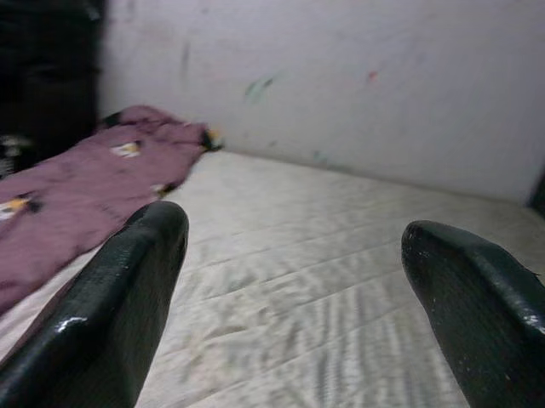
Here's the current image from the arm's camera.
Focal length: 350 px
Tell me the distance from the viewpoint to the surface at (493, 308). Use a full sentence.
The surface at (493, 308) lies at roughly 2.5 in from the camera.

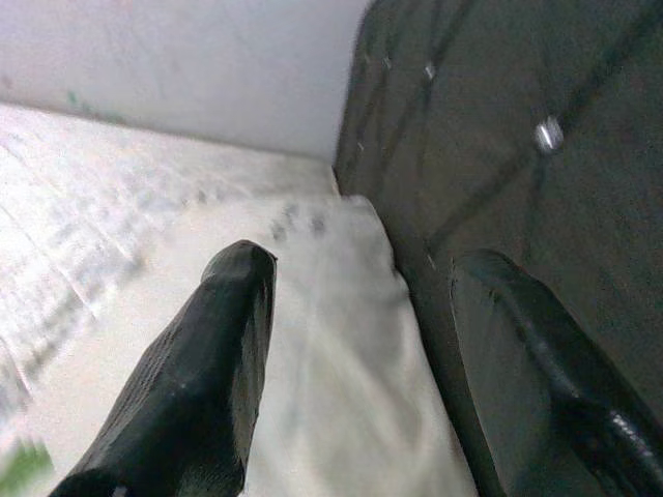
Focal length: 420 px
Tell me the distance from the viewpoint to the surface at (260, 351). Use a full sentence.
The surface at (260, 351) lies at roughly 3.1 in from the camera.

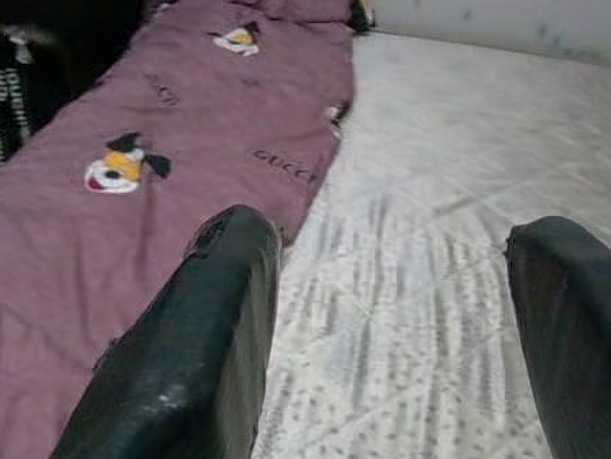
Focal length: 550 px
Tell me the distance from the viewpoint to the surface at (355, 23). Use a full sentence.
The surface at (355, 23) lies at roughly 48.6 in from the camera.

